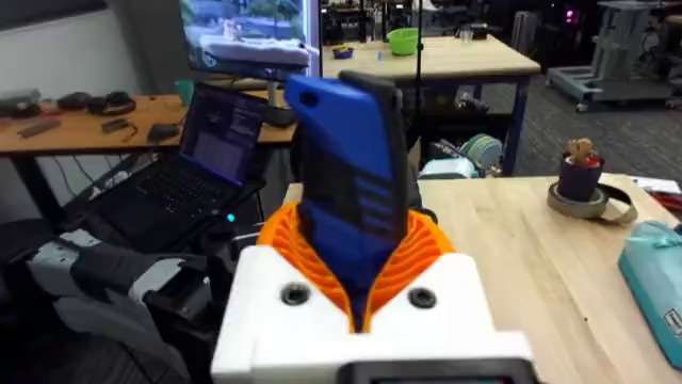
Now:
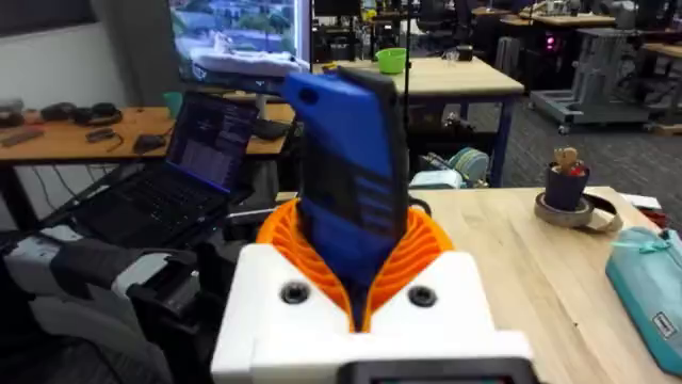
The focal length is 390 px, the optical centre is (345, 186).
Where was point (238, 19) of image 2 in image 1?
[246, 6]
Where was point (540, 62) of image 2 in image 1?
[558, 37]
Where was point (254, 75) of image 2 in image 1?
[263, 62]
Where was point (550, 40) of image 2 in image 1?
[569, 13]
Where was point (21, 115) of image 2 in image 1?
[38, 106]
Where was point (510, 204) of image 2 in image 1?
[523, 194]
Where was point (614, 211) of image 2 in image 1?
[629, 202]
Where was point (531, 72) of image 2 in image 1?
[548, 47]
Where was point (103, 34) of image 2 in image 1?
[114, 22]
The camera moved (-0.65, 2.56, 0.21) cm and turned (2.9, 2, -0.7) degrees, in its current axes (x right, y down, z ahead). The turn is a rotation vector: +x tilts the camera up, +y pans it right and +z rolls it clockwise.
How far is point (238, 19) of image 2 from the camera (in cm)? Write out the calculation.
Match in image 1: (246, 6)
Lens distortion: small
With the camera's turn undone = (246, 6) rotated by (-2.9, -2, 0.7) degrees = (236, 27)
Parallax in y = 27 − 19 = 8 px, too small to triangulate
Estimated depth ≈ 140.8 cm
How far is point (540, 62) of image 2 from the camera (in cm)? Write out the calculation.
Match in image 1: (558, 37)
Lens distortion: small
With the camera's turn undone = (558, 37) rotated by (-2.9, -2, 0.7) degrees = (539, 64)
Parallax in y = 64 − 62 = 2 px, too small to triangulate
Estimated depth ≈ 426.9 cm
